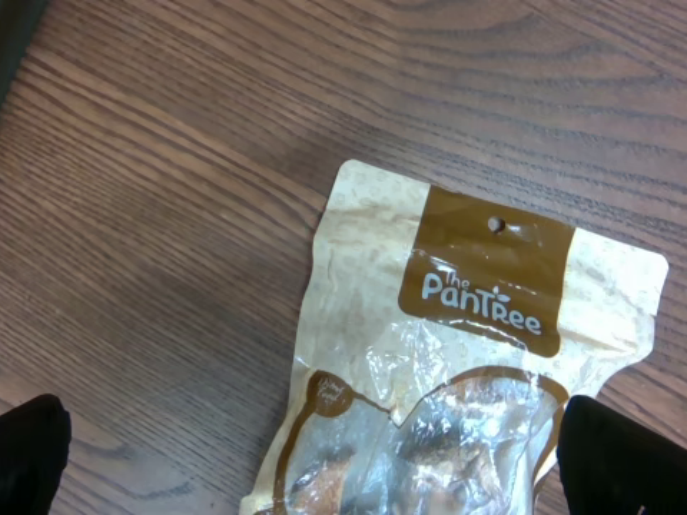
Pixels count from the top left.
Distance of the spot at (432, 354) from the lens?

It's 8in away.

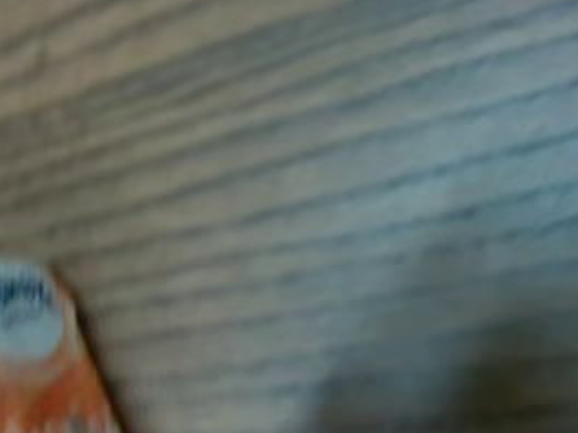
Distance of the spot at (414, 16) from the lens?

It's 6in away.

